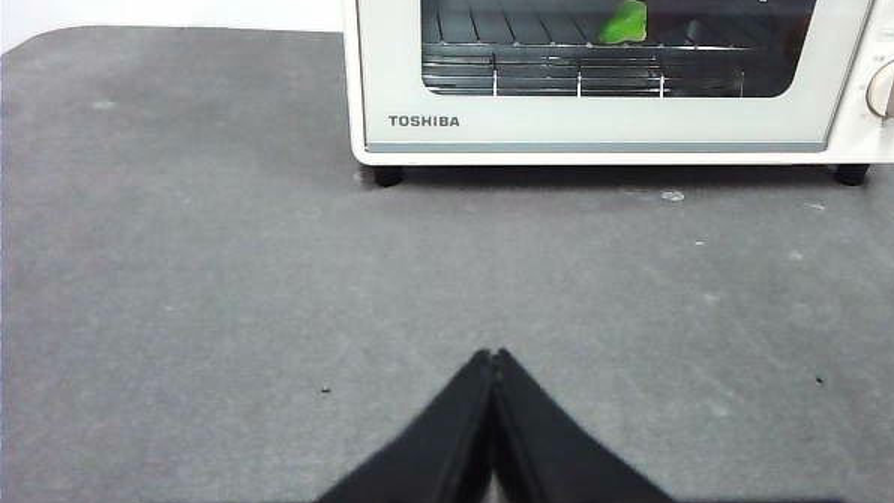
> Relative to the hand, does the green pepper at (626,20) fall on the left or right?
right
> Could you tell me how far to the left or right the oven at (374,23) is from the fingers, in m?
0.064 meters to the left
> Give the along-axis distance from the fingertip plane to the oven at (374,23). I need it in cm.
27.5 centimeters
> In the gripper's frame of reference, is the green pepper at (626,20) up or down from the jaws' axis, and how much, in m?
0.049 meters up
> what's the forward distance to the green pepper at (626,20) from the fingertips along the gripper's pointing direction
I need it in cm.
29.9 centimeters
